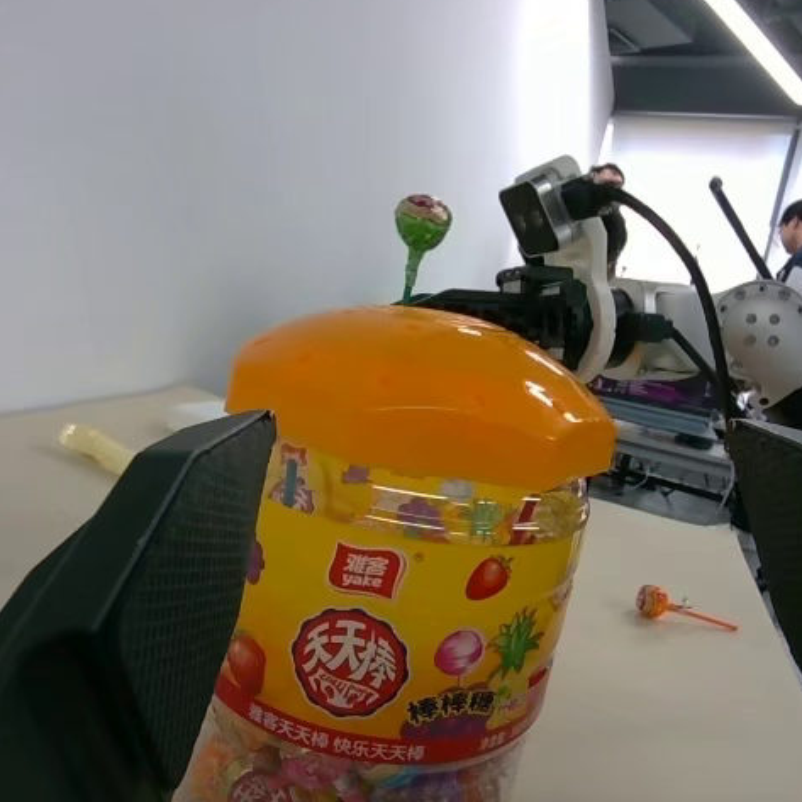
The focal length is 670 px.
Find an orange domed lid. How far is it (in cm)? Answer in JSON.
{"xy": [407, 390], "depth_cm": 15.8}
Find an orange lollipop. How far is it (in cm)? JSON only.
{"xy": [651, 599], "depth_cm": 48.7}
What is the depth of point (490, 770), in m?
0.186
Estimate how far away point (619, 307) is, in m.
0.364
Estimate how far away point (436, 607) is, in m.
0.162
